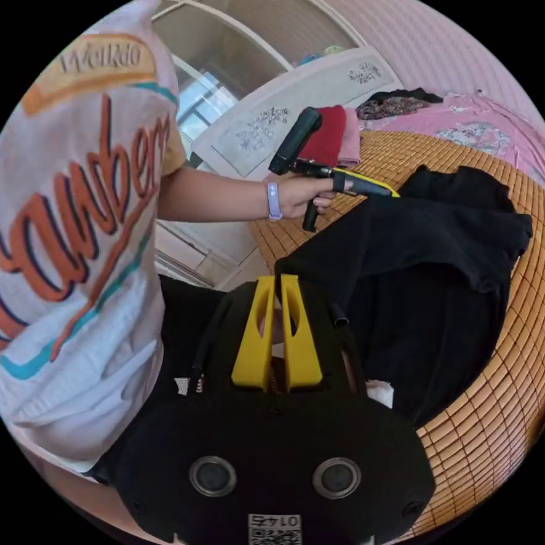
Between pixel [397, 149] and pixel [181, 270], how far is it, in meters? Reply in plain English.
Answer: The distance separating pixel [181, 270] and pixel [397, 149] is roughly 1.823 m.
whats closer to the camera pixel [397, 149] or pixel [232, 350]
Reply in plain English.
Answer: Between pixel [232, 350] and pixel [397, 149], the nearer to the camera turns out to be pixel [232, 350].
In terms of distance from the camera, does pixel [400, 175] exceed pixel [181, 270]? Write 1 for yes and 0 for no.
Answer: 0
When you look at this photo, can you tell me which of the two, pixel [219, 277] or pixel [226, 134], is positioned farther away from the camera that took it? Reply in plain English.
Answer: Of pixel [219, 277] and pixel [226, 134], the more remote from the camera is pixel [219, 277].
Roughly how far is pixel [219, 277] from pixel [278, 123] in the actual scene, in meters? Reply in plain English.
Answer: The real-world distance between pixel [219, 277] and pixel [278, 123] is approximately 1.527 m.
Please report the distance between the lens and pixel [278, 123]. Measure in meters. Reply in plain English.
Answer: From the lens, pixel [278, 123] is about 0.845 m away.
